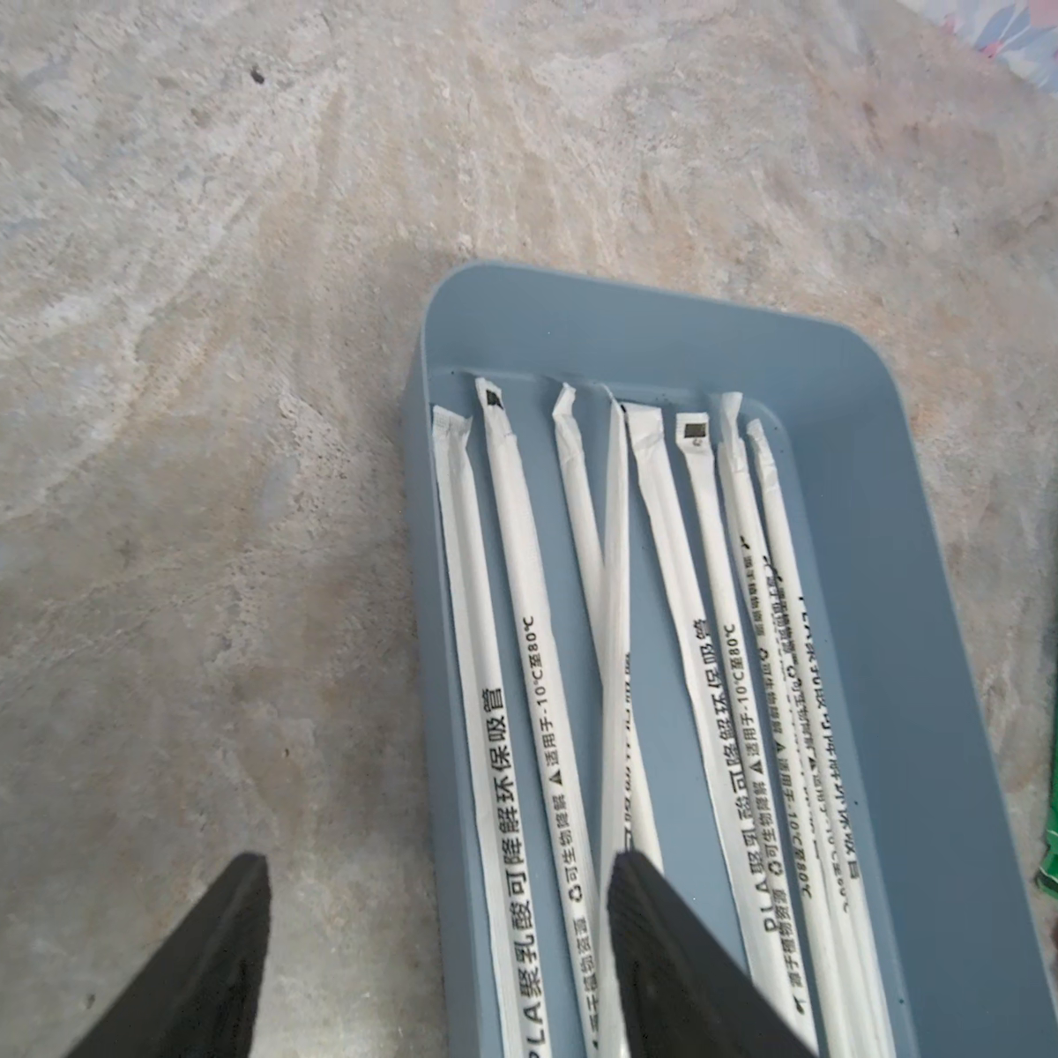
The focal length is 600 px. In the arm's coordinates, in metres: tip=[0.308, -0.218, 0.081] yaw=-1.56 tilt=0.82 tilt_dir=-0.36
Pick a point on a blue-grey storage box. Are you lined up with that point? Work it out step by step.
Blue-grey storage box: at (529, 328)
Spot straight below the gripper: (355, 815)
Gap right in the image: about 0.043 m
Gap up in the image: about 0.131 m
Image right, in the arm's axes = (cos(yaw), sin(yaw)) = (cos(-1.56), sin(-1.56)) = (0.011, -1.000)
Image up, in the arm's axes = (-sin(yaw), cos(yaw)) = (1.000, 0.011)
Move = gap right * image right + gap up * image up = 0.043 * (0.011, -1.000) + 0.131 * (1.000, 0.011) = (0.131, -0.042) m
Goal = tip + move = (0.308, -0.218) + (0.131, -0.042) = (0.439, -0.260) m
Length of the move = sqrt(0.131^2 + (-0.042)^2) = 0.138 m
Lined up (within 0.02 m)? 0.138 >= 0.02, so no
